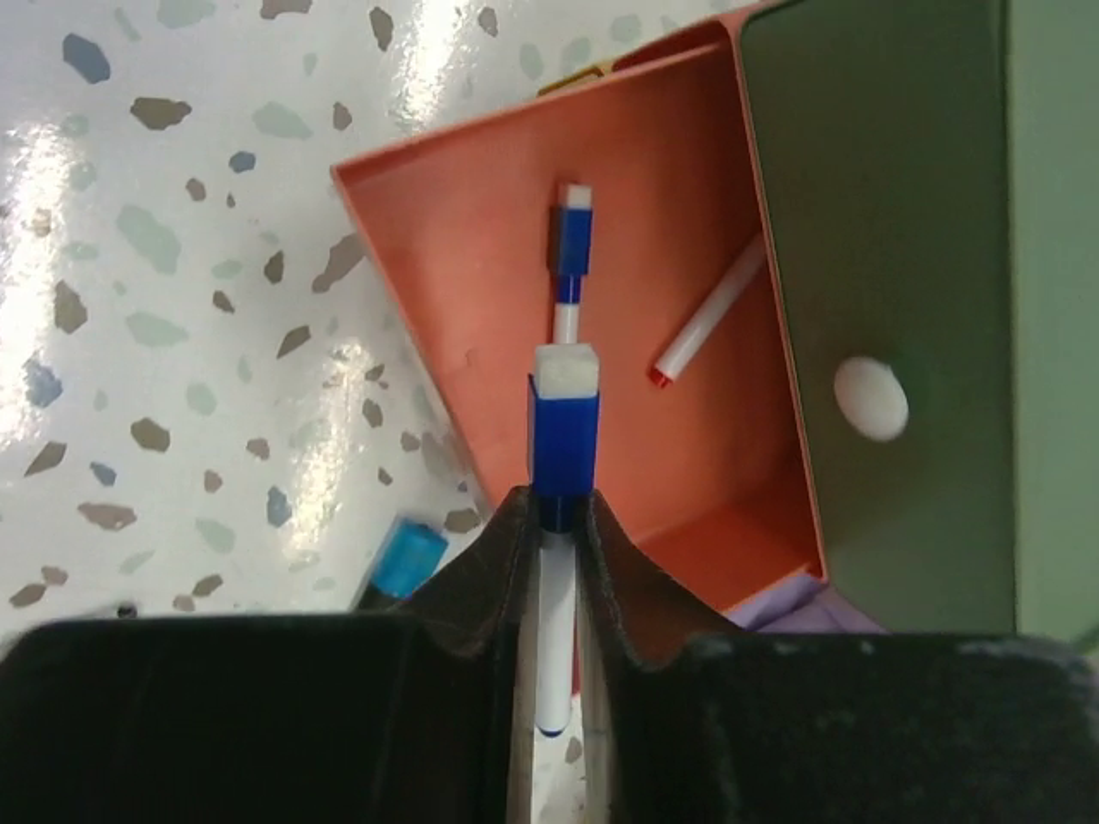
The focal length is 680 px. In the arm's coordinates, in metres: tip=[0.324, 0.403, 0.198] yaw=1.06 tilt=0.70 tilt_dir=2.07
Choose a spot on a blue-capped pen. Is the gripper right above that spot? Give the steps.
Blue-capped pen: pixel (574, 258)
Where the gripper would land: (556, 503)
Gap right in the picture ≈ 0.045 m
Gap up in the picture ≈ 0.046 m
Picture right, in the arm's axes = (cos(yaw), sin(yaw)) = (cos(1.06), sin(1.06)) = (0.489, 0.872)
Picture up, in the arm's axes = (-sin(yaw), cos(yaw)) = (-0.872, 0.489)
Move = gap right × picture right + gap up × picture up = 0.045 × (0.489, 0.872) + 0.046 × (-0.872, 0.489) = (-0.018, 0.062) m
New position = tip + move = (0.324, 0.403) + (-0.018, 0.062) = (0.306, 0.465) m
Length of the move = √((-0.018)² + 0.062²) = 0.065 m
Lined up (within 0.02 m)? 0.065 ≥ 0.02, so no
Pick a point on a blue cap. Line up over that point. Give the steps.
Blue cap: pixel (564, 430)
Where the gripper would land: (556, 503)
Gap right in the picture ≈ -0.003 m
Gap up in the picture ≈ 0.021 m
Picture right, in the arm's axes = (cos(yaw), sin(yaw)) = (cos(1.06), sin(1.06)) = (0.489, 0.872)
Picture up, in the arm's axes = (-sin(yaw), cos(yaw)) = (-0.872, 0.489)
Move = gap right × picture right + gap up × picture up = -0.003 × (0.489, 0.872) + 0.021 × (-0.872, 0.489) = (-0.020, 0.008) m
New position = tip + move = (0.324, 0.403) + (-0.020, 0.008) = (0.304, 0.411) m
Length of the move = √((-0.020)² + 0.008²) = 0.022 m
Lined up already (within 0.02 m)? 0.022 ≥ 0.02, so no
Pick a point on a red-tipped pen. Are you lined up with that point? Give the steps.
Red-tipped pen: pixel (694, 335)
Where the gripper would land: (556, 503)
Gap right in the picture ≈ 0.098 m
Gap up in the picture ≈ 0.016 m
Picture right, in the arm's axes = (cos(yaw), sin(yaw)) = (cos(1.06), sin(1.06)) = (0.489, 0.872)
Picture up, in the arm's axes = (-sin(yaw), cos(yaw)) = (-0.872, 0.489)
Move = gap right × picture right + gap up × picture up = 0.098 × (0.489, 0.872) + 0.016 × (-0.872, 0.489) = (0.034, 0.093) m
New position = tip + move = (0.324, 0.403) + (0.034, 0.093) = (0.358, 0.496) m
Length of the move = √(0.034² + 0.093²) = 0.099 m
Lined up (within 0.02 m)? 0.099 ≥ 0.02, so no
